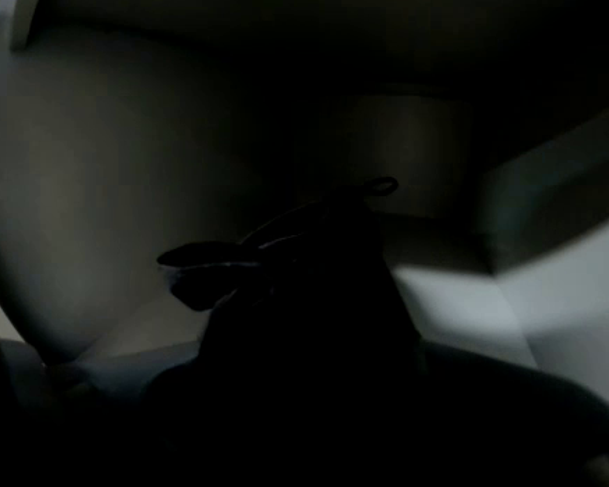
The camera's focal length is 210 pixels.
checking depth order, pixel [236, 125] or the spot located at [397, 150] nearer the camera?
Pixel [236, 125].
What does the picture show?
A very dark view of a black, soft-looking shape with a small loop at its top, in front of plain grey surfaces with a paler patch at the right.
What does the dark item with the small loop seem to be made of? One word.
Fabric
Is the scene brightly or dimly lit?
The scene is very dimly lit, with most of it in deep shadow.
